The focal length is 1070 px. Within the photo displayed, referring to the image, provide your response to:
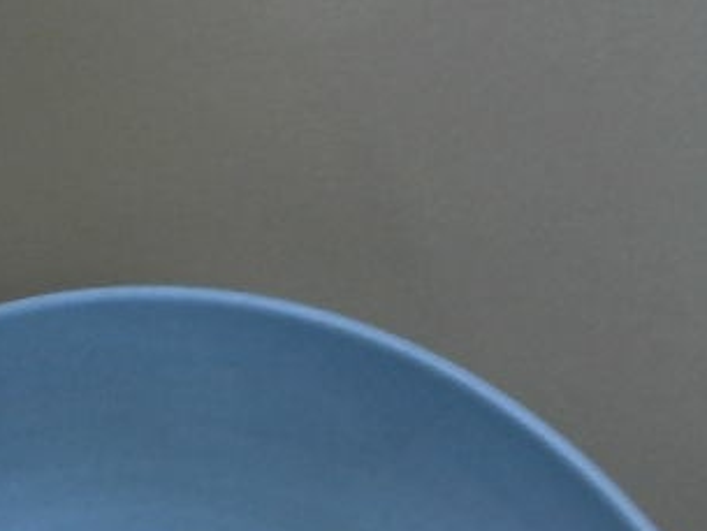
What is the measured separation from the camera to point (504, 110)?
246 millimetres

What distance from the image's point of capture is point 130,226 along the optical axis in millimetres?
229

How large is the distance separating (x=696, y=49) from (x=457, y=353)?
9.1 centimetres

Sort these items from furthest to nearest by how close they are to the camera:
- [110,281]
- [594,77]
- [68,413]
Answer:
[594,77], [110,281], [68,413]

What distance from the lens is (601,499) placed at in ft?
0.67

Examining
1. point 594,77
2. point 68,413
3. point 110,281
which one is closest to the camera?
point 68,413

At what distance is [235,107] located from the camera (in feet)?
0.78

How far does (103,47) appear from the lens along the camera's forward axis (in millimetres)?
239

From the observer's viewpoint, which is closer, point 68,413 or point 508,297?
point 68,413

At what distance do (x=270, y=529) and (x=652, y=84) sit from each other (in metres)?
0.13

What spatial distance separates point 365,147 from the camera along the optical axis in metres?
0.24

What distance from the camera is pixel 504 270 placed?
236mm

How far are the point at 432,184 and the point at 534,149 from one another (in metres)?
0.02

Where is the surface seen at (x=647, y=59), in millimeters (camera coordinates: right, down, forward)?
(66, -47, 253)

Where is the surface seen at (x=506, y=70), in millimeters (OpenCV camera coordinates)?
(34, -44, 249)

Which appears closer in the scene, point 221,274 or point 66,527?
point 66,527

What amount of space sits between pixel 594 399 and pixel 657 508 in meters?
0.02

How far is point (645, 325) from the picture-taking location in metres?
0.24

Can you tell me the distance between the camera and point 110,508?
0.21 meters

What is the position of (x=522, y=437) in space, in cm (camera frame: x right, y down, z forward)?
(3.1, 3.2, 20.6)

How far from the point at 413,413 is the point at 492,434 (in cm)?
1.5

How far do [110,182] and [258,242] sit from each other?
0.116 ft

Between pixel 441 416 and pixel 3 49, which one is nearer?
pixel 441 416
